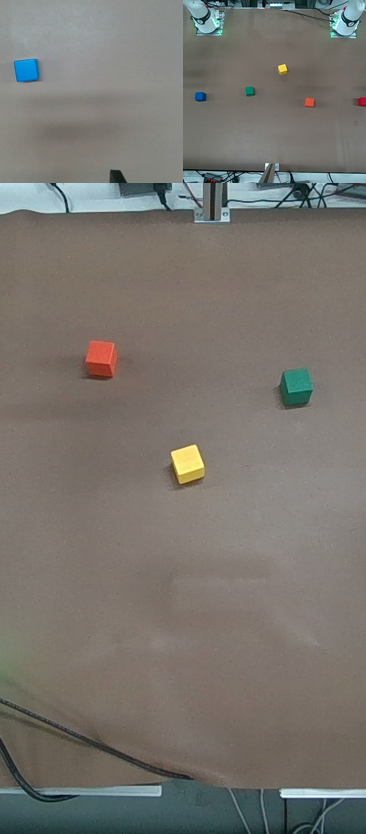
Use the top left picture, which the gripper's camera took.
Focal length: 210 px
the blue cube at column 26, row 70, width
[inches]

Measured across, the blue cube at column 26, row 70 comes to 2.3 inches.

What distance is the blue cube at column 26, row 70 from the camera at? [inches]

Seen from the camera, the blue cube at column 26, row 70 lies at a depth of 19.6 inches.

